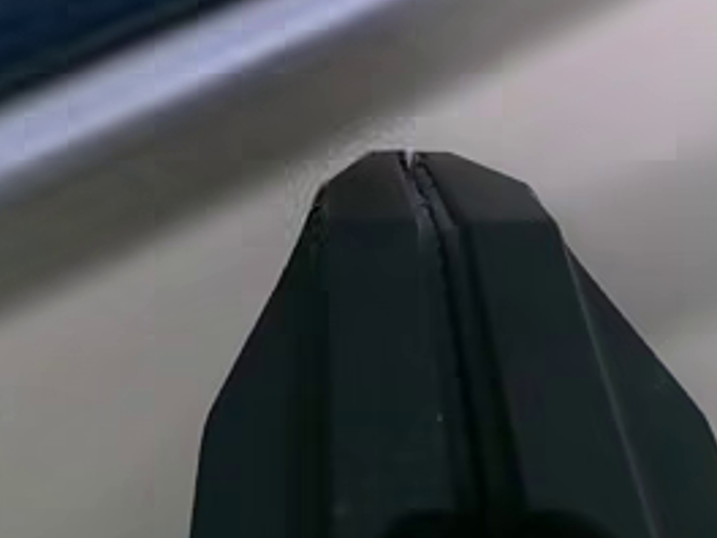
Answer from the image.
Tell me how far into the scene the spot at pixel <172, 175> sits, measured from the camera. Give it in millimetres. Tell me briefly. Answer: The spot at pixel <172, 175> sits about 95 mm away.
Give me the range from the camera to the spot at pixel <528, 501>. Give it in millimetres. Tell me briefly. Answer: 60 mm from the camera.
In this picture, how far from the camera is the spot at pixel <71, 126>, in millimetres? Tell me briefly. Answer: About 90 mm from the camera.
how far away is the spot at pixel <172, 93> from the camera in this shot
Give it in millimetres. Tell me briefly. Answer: Looks like 92 mm.
